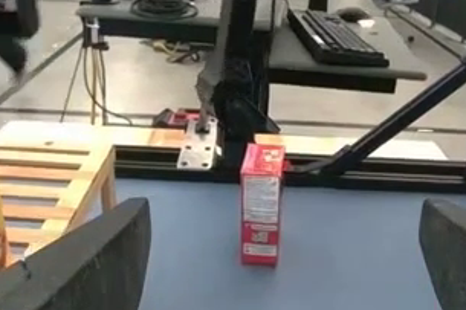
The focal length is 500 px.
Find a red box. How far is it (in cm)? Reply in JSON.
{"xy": [263, 164], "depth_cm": 52.3}
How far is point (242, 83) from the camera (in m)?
0.67
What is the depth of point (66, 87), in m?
3.44
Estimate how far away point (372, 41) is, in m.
1.29
